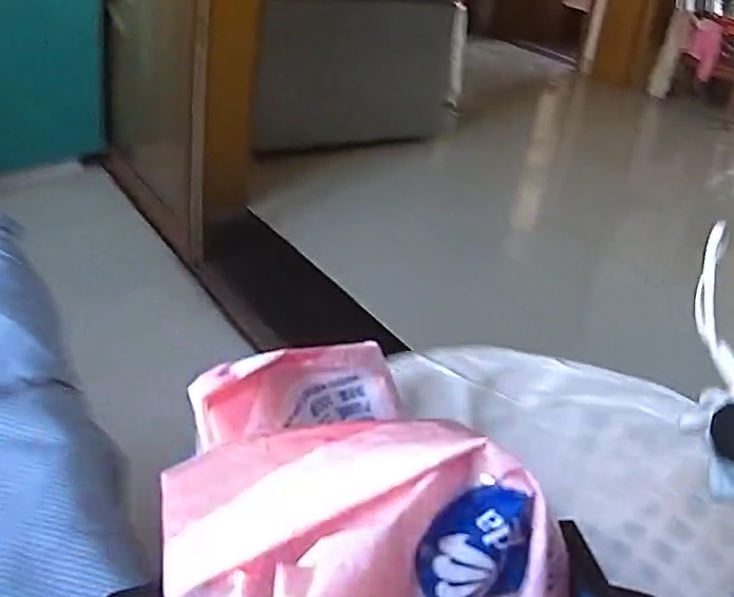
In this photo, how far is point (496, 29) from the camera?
4499mm

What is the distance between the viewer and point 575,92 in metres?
3.324

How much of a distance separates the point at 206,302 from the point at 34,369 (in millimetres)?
941

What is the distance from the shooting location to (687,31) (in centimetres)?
335.7

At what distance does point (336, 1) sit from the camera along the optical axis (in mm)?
1614

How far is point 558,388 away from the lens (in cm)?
31.6

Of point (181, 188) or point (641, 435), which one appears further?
point (181, 188)

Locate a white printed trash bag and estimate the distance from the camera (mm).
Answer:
(617, 411), 312 mm

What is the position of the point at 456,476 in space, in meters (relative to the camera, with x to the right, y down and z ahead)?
(0.013, 0.025, 0.089)

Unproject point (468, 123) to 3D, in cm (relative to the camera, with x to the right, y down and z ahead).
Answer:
(37.9, -67.1, 239.2)

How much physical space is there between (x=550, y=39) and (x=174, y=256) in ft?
14.569

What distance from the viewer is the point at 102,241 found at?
1324mm

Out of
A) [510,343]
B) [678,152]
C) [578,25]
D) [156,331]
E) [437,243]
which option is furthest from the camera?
[578,25]

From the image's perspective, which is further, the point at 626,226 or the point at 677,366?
the point at 626,226

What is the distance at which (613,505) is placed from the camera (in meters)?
0.324

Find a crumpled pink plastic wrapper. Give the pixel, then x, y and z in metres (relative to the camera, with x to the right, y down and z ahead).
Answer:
(342, 591), at (-0.003, 0.038, 0.078)

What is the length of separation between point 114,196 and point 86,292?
43.2 centimetres

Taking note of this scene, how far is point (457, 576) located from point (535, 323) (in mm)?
1241

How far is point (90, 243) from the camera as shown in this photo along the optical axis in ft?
4.321
